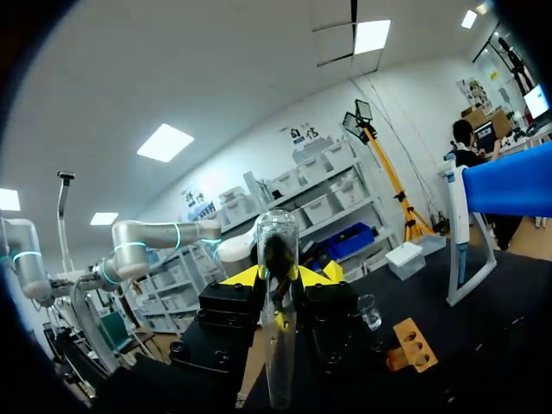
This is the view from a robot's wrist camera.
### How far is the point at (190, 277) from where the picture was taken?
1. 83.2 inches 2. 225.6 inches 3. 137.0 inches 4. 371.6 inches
1

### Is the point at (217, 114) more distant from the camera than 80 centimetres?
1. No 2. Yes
2

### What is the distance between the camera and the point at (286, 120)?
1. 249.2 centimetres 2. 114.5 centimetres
1

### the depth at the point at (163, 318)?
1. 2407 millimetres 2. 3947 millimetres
1

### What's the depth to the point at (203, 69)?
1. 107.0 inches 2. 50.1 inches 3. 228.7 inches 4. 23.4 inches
2

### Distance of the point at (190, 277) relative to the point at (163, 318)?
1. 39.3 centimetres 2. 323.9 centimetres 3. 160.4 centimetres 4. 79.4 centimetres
3

